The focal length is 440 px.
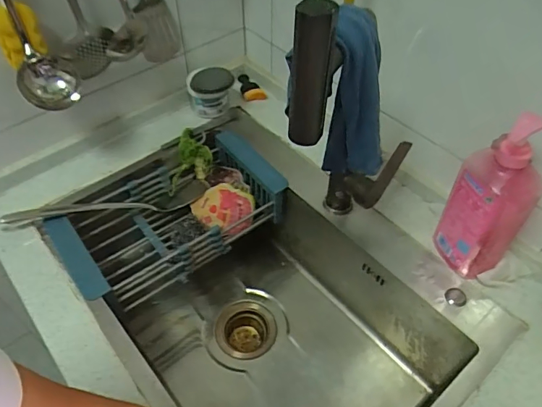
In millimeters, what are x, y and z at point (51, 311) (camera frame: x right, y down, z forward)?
(-307, 150, 617)

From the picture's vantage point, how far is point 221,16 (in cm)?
87.5

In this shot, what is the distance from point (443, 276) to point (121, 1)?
0.613m

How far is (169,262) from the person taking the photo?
0.735m

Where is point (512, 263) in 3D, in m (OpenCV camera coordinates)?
(0.348, 0.087, 0.633)

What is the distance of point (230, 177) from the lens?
2.802ft

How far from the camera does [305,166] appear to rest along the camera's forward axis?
85.8 cm

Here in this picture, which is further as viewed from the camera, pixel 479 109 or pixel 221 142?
pixel 221 142

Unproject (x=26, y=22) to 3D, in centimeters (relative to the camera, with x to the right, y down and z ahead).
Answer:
(-33.6, -24.8, 60.5)

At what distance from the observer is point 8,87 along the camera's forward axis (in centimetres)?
66.0

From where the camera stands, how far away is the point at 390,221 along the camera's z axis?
2.387 ft

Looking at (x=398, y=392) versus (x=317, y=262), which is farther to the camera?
(x=317, y=262)

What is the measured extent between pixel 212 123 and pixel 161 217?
217 millimetres

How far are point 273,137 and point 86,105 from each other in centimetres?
35.3

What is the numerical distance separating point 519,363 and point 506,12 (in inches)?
18.73

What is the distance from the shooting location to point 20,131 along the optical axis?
72.4cm

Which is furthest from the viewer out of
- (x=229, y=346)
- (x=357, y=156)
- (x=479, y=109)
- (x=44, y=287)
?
(x=229, y=346)

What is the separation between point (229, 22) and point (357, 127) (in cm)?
53.1

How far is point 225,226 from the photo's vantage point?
0.785 metres

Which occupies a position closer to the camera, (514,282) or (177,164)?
(514,282)

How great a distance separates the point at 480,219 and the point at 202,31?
63.4 centimetres

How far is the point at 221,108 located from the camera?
0.900 metres

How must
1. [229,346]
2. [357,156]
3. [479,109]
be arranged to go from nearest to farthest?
[357,156], [479,109], [229,346]
